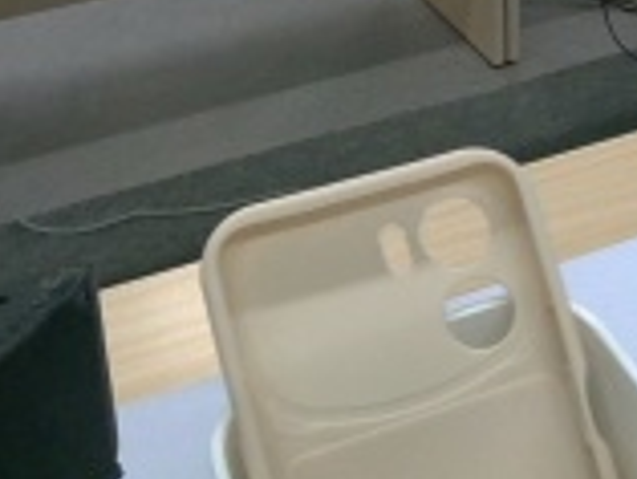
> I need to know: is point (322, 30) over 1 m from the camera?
Yes.
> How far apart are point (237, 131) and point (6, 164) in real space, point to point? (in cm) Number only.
42.7
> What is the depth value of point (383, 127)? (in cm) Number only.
163.5
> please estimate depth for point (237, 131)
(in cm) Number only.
170.1
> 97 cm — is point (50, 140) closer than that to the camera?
No.
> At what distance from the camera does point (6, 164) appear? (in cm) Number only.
172.9
